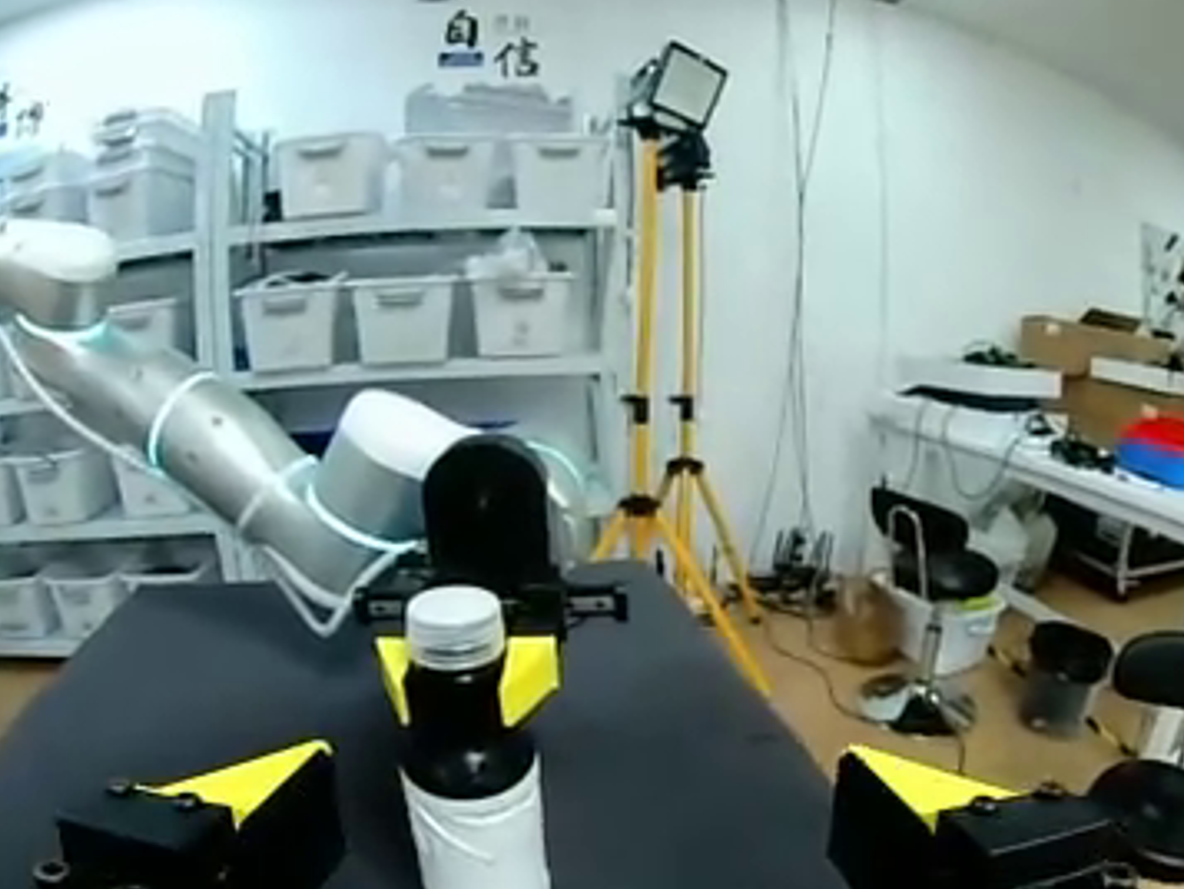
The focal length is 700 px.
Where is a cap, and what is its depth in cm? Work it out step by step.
Location: (456, 621)
Endpoints: (406, 630), (502, 630)
Size in pixels = 502 - 406 = 96 px
Actual size ~ 3.8 cm
Distance = focal length * actual size / size in pixels = 700 * 3.8 / 96 = 27.7 cm
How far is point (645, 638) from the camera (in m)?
0.70
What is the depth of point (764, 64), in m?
2.19
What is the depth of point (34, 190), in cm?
142.5
